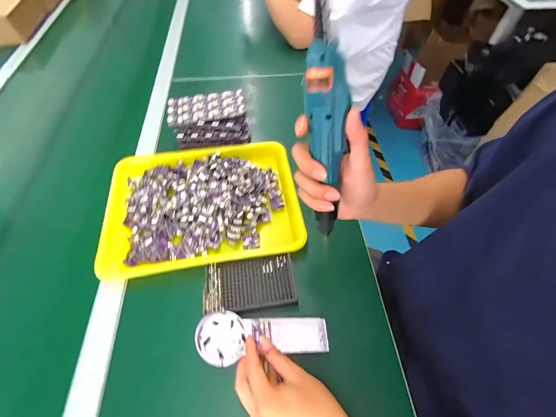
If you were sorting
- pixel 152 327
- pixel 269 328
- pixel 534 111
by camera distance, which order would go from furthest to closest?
pixel 152 327, pixel 269 328, pixel 534 111

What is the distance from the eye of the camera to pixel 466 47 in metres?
1.525

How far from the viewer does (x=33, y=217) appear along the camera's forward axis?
0.831 m

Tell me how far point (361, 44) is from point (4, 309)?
130.6cm

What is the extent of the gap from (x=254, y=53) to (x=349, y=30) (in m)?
0.371

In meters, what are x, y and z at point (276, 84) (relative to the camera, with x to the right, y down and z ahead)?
(-0.004, -0.342, 0.755)

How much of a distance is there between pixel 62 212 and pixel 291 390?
0.914m

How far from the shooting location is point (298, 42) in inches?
34.15

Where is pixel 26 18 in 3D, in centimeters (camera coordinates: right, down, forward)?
(-76.9, -58.0, 83.8)

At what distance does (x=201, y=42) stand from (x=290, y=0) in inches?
17.71

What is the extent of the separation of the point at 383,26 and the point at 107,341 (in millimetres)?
1057

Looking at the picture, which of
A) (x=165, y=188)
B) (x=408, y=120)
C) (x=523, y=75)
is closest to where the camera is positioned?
(x=165, y=188)

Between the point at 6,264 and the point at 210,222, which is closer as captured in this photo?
the point at 210,222

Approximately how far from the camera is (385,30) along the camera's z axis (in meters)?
0.873

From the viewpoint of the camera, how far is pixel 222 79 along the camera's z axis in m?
0.746

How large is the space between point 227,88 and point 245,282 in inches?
22.76

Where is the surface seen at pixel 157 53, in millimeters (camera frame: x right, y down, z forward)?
(-504, -649, 1149)

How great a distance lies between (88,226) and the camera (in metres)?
0.901

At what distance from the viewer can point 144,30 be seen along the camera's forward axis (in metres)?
1.158

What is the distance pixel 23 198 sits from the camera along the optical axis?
82.1cm

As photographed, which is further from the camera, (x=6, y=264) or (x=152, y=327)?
(x=6, y=264)

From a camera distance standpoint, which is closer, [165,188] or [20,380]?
[165,188]

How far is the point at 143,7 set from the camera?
3.870 feet
